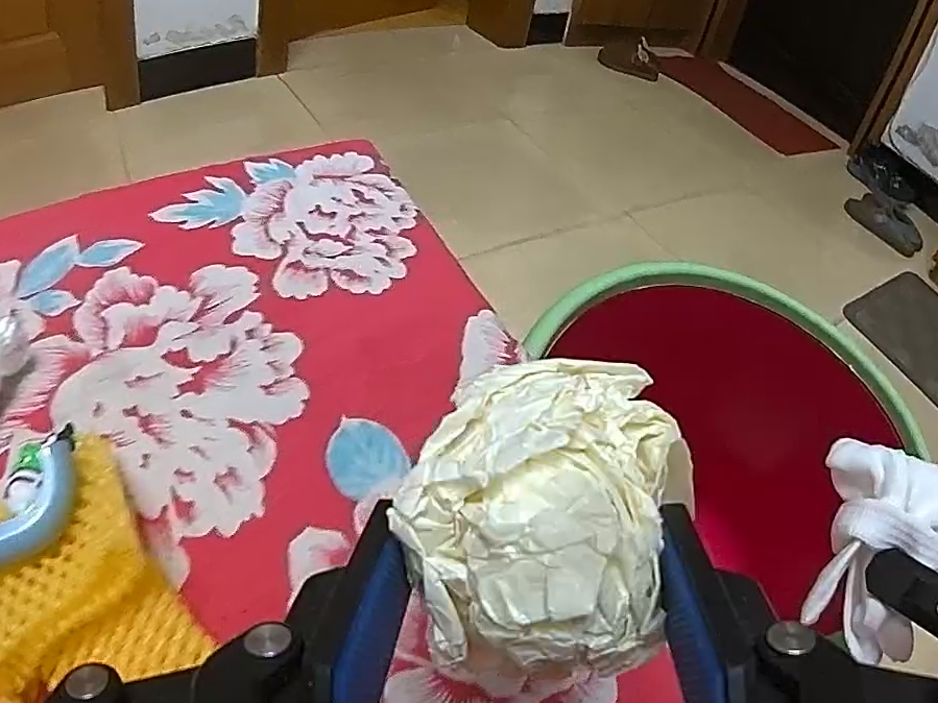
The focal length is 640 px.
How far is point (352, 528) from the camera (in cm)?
22.1
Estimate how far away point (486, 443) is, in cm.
10.2
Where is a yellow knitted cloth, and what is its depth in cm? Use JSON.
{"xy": [59, 582], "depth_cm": 14.4}
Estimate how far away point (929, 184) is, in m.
2.000
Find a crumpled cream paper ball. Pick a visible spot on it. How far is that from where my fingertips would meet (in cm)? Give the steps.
Where the fingertips would meet: pixel (541, 521), depth ~ 13.1 cm
Crumpled cream paper ball: pixel (539, 519), depth ~ 9.3 cm
Ahead = object depth - fingertip depth = 9.3 - 13.1 = -3.8 cm
Right of the fingertips ~ 0.0 cm
Down from the fingertips ~ -1.0 cm
Distance = sqrt(ahead**2 + right**2 + down**2) = sqrt((-3.8)**2 + 0.0**2 + (-1.0)**2) = 3.9 cm
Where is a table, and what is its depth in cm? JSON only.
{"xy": [237, 394], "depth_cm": 24.8}
